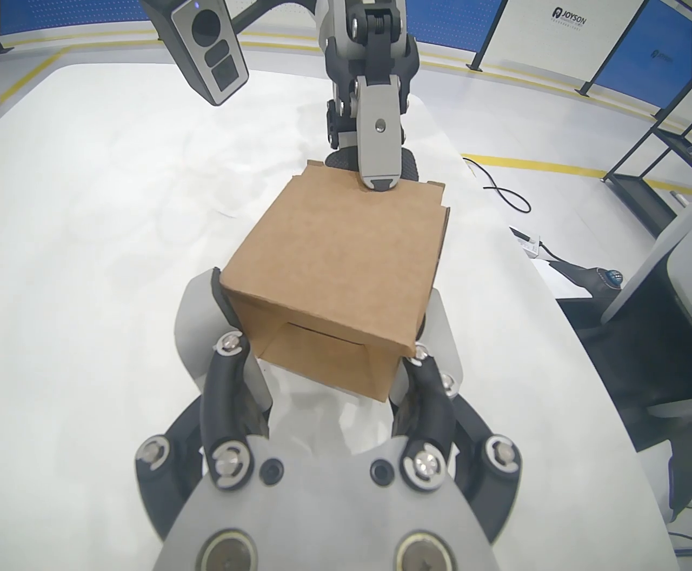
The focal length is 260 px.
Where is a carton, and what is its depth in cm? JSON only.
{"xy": [341, 259], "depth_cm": 10.2}
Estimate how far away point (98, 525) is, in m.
0.11
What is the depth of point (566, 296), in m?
0.56
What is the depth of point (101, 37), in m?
1.93
